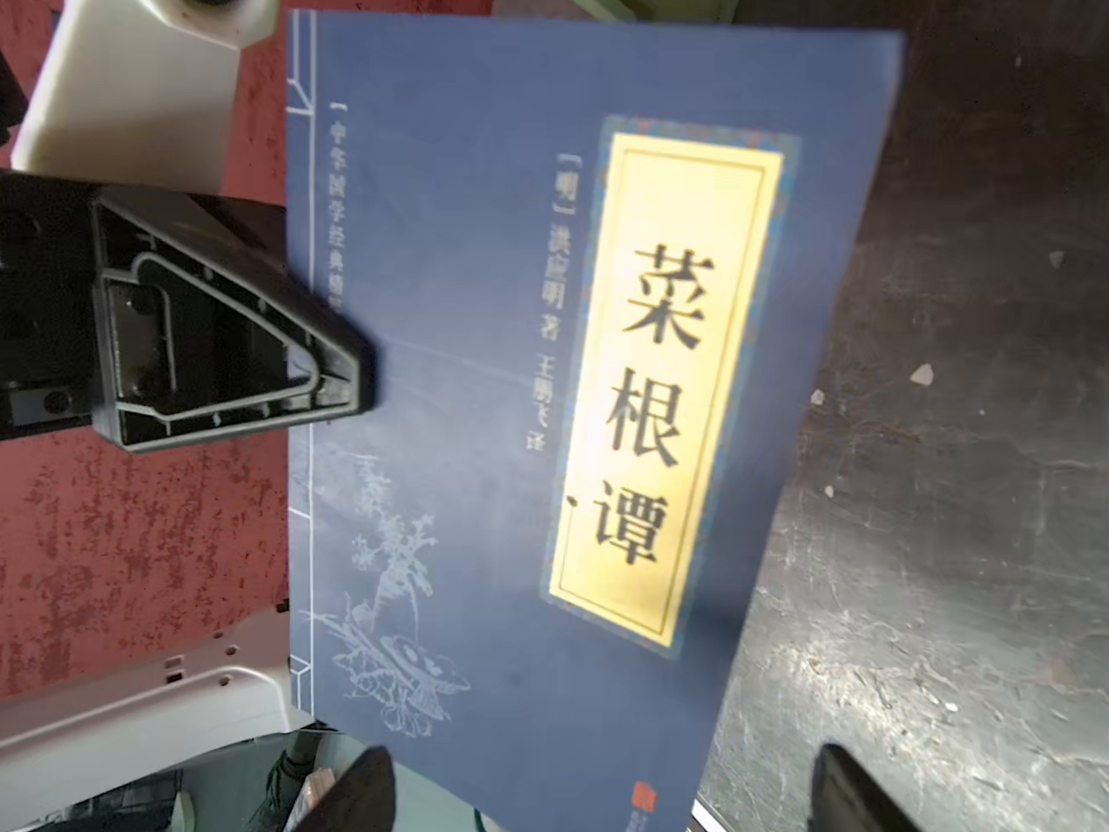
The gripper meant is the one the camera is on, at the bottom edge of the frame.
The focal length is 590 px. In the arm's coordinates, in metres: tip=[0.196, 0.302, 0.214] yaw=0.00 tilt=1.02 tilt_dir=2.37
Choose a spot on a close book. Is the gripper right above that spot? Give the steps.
Close book: pixel (577, 201)
Going straight down, the gripper lands at: (1000, 661)
Error right in the image ≈ -0.002 m
Error up in the image ≈ 0.097 m
Image right, in the arm's axes = (cos(yaw), sin(yaw)) = (cos(0.00), sin(0.00)) = (1.000, 0.000)
Image up, in the arm's axes = (-sin(yaw), cos(yaw)) = (0.000, 1.000)
Move = error right × image right + error up × image up = -0.002 × (1.000, 0.000) + 0.097 × (0.000, 1.000) = (-0.002, 0.097) m
Goal = tip + move = (0.196, 0.302) + (-0.002, 0.097) = (0.194, 0.399) m
Length of the move = √((-0.002)² + 0.097²) = 0.097 m
Lined up (within 0.02 m)? 0.097 ≥ 0.02, so no
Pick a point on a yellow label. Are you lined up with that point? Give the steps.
Yellow label: pixel (686, 198)
Going straight down, the gripper lands at: (1000, 661)
Error right in the image ≈ 0.017 m (as if seen from straight overhead; perspective puts the point's pixel left of the landing spot)
Error up in the image ≈ 0.092 m
Image right, in the arm's axes = (cos(yaw), sin(yaw)) = (cos(0.00), sin(0.00)) = (1.000, 0.000)
Image up, in the arm's axes = (-sin(yaw), cos(yaw)) = (0.000, 1.000)
Move = error right × image right + error up × image up = 0.017 × (1.000, 0.000) + 0.092 × (0.000, 1.000) = (0.017, 0.092) m
Goal = tip + move = (0.196, 0.302) + (0.017, 0.092) = (0.213, 0.394) m
Length of the move = √(0.017² + 0.092²) = 0.094 m
Lined up (within 0.02 m)? 0.094 ≥ 0.02, so no
